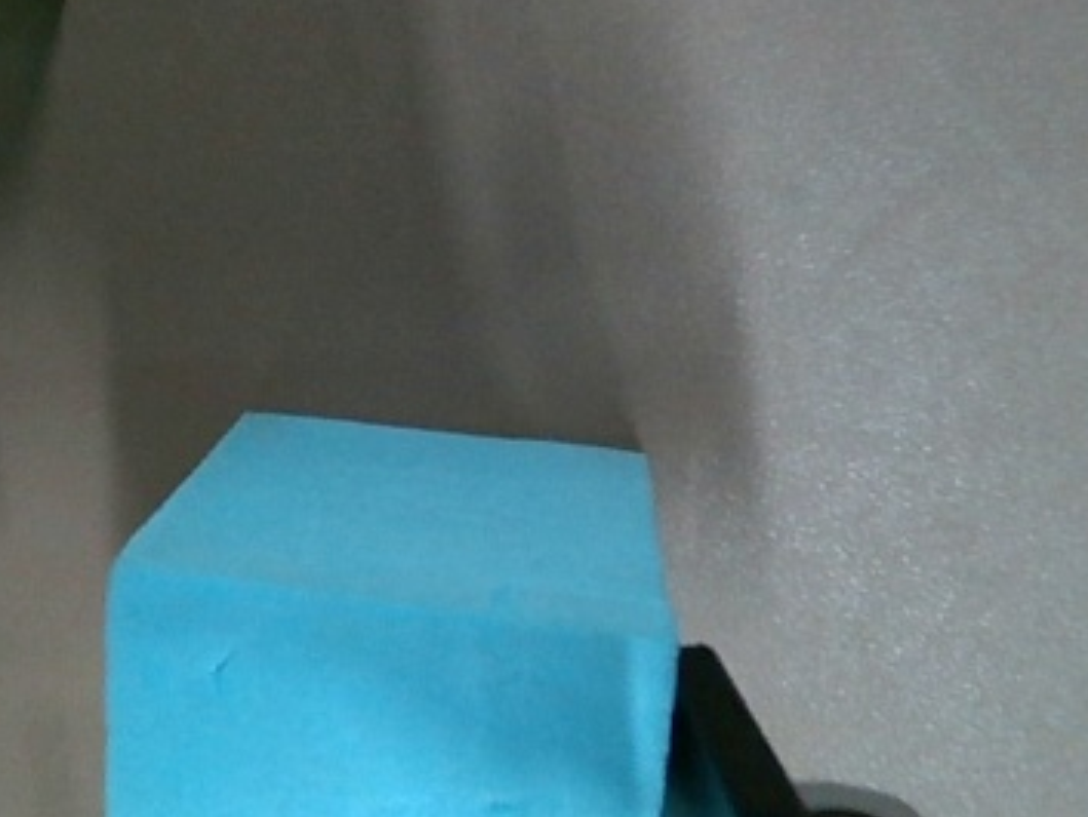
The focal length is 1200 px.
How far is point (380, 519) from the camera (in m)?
0.147
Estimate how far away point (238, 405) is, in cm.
18.5
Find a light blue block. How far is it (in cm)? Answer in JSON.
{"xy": [392, 645], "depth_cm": 12.6}
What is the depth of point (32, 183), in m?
0.185
